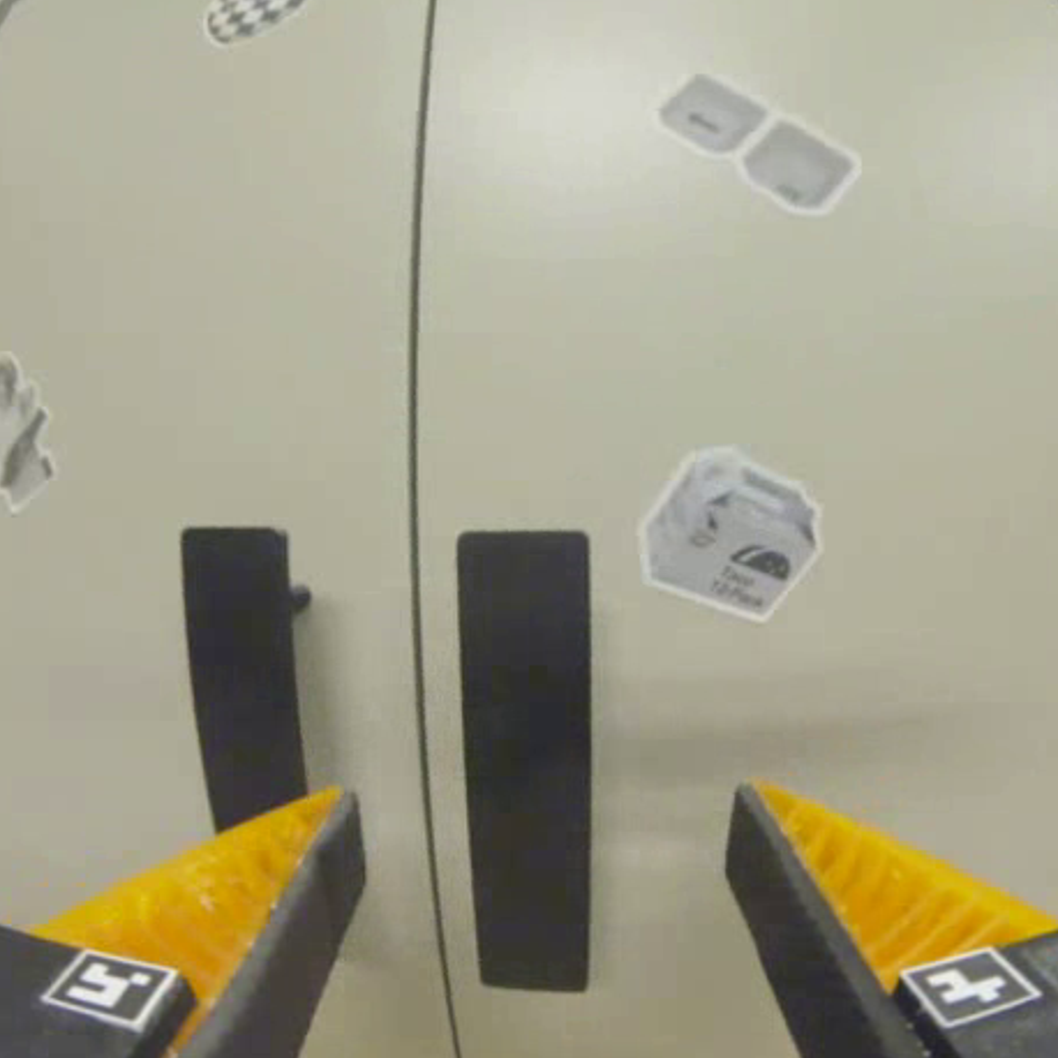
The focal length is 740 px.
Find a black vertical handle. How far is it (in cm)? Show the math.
Location: (523, 571)
Opposite edges: (464, 762), (589, 759)
Size in the image = √((589 - 464)² + (762 - 759)²) = 125 px
True size ≈ 3.0 cm
Distance from the camera = focal length × true size / size in the image = 740 × 3.0 / 125 = 17.8 cm
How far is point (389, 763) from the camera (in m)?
0.204
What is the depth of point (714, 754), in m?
0.194
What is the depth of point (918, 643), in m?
0.187
